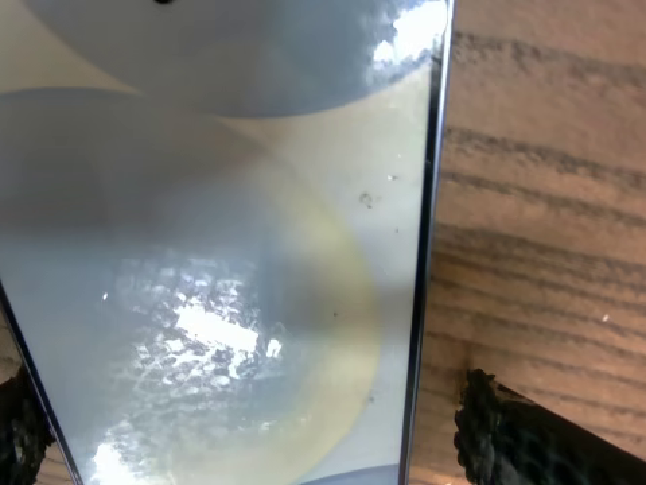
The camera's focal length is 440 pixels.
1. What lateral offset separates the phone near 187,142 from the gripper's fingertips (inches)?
left 0.4 inches
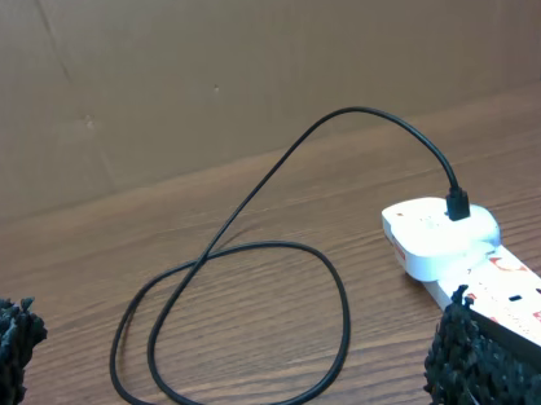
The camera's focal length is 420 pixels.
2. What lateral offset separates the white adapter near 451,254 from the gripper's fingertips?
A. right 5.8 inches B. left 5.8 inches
A.
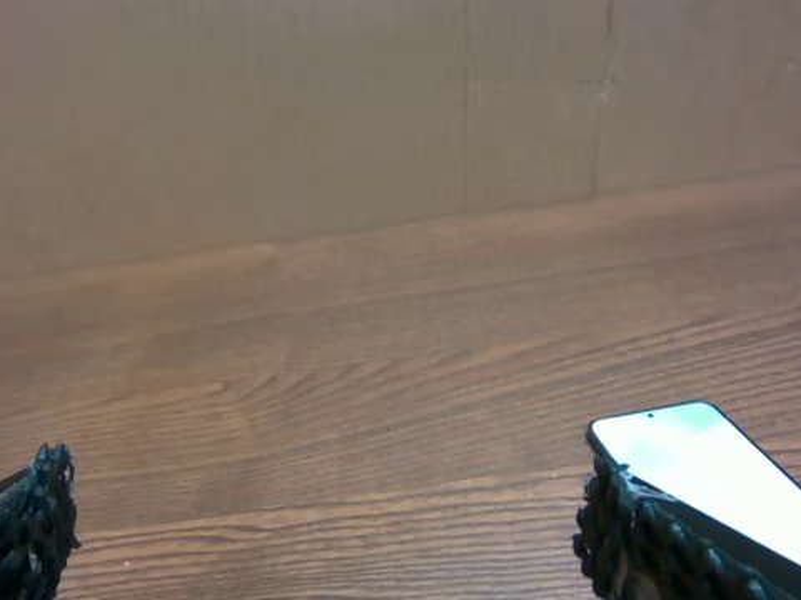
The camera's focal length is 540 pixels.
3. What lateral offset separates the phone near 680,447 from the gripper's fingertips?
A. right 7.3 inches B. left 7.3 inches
A.
